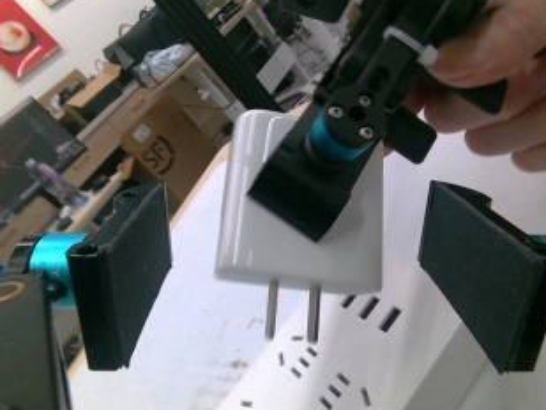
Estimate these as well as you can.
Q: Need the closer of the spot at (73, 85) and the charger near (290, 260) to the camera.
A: The charger near (290, 260).
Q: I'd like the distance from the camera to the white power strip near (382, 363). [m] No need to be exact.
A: Approximately 0.17 m.
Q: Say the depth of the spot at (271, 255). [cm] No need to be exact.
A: Approximately 10 cm.
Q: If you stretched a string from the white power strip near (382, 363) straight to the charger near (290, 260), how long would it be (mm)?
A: Approximately 91 mm.
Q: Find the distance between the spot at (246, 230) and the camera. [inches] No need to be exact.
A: Approximately 4 in.
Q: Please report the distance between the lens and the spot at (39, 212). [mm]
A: Approximately 2144 mm.
